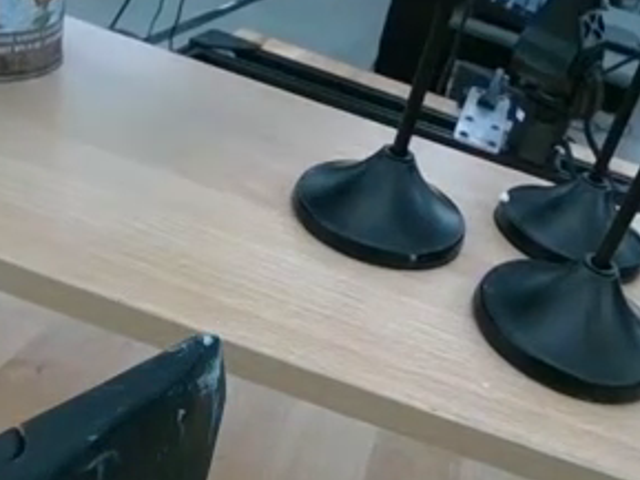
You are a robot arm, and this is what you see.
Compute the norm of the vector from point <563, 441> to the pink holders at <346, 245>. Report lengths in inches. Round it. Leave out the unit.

No pink holders in this image

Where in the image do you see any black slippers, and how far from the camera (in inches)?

Not found

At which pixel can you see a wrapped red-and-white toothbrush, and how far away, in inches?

Not in the image

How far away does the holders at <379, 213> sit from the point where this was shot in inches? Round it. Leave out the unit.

10

